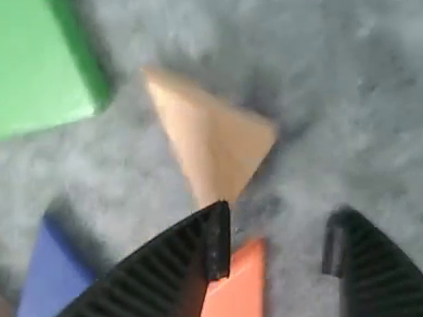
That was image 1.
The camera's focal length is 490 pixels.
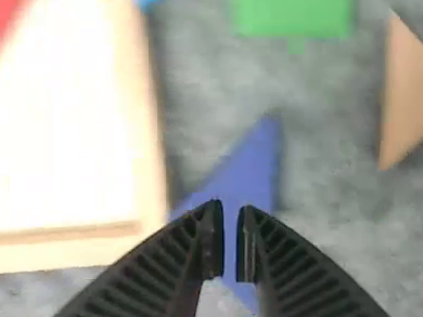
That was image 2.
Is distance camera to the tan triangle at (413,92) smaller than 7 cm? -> No
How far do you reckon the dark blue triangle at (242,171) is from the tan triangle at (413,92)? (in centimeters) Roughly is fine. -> About 6 cm
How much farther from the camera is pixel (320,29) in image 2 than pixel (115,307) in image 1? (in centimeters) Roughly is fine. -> 5 cm
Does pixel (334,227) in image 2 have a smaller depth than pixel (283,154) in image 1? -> No
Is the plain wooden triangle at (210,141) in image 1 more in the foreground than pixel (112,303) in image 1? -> No
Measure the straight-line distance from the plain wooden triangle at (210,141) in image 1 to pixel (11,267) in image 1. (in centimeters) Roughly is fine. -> About 8 cm
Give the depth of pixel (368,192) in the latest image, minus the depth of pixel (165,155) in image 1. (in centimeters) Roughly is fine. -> 3 cm
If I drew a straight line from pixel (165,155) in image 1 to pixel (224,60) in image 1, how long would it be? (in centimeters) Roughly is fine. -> About 3 cm
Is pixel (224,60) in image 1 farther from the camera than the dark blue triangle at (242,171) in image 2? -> No
